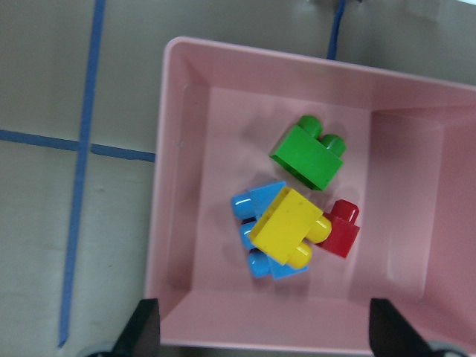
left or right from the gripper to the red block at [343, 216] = Right.
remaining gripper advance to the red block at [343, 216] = 204 millimetres.
